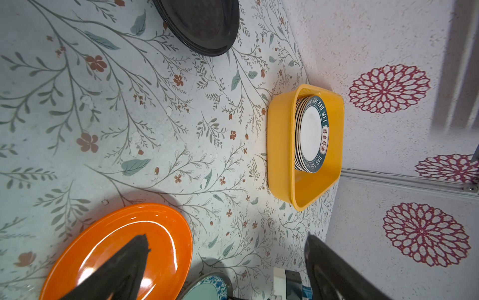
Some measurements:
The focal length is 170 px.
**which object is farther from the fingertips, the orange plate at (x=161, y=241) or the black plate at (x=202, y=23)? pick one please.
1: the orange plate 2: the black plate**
2: the black plate

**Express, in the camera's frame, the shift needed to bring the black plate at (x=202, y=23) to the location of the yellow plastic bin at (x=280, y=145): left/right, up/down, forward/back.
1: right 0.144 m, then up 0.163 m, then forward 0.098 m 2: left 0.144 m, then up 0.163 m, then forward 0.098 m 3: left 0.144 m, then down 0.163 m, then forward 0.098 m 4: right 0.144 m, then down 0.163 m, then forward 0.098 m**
4: right 0.144 m, then down 0.163 m, then forward 0.098 m

